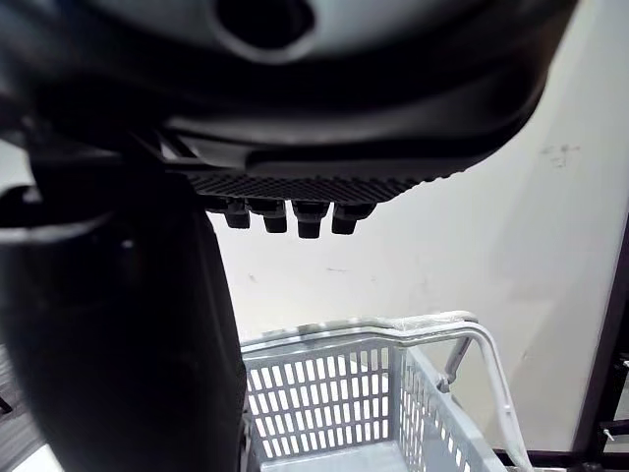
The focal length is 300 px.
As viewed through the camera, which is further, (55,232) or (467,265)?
(467,265)

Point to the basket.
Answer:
(324,403)

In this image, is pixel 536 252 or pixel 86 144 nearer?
pixel 86 144

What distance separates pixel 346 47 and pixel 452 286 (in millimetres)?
665

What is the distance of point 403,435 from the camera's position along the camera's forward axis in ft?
1.331

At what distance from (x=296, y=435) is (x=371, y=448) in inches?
4.36

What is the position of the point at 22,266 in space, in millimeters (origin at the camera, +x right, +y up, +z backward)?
(-43, -4, -43)

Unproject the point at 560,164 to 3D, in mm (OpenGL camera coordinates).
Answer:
(444, 139, -542)

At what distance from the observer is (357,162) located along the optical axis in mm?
64

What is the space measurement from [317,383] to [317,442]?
0.098 metres

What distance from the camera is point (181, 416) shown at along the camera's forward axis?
0.063m

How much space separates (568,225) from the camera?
0.568 m

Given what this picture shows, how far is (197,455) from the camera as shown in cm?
6.7

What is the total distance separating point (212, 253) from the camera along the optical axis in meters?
0.070

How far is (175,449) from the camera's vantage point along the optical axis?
0.063 meters

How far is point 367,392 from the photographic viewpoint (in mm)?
407

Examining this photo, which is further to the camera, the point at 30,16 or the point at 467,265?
the point at 467,265

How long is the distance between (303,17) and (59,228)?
1.88 inches
